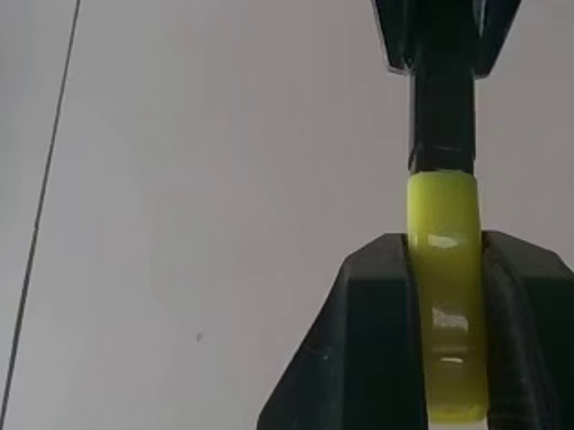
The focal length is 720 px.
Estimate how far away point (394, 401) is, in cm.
6.4
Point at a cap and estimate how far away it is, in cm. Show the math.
Pixel: (449, 292)
Edge pixels: (440, 172), (452, 425)
Apparent size = √((452 - 440)² + (425 - 172)²) = 253 px
Physical size ≈ 3.4 cm
Depth = focal length × physical size / apparent size = 720 × 3.4 / 253 = 9.7 cm
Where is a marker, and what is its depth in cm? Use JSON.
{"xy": [441, 108], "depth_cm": 10.4}
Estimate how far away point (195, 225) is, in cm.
24.5
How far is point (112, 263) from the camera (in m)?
0.252
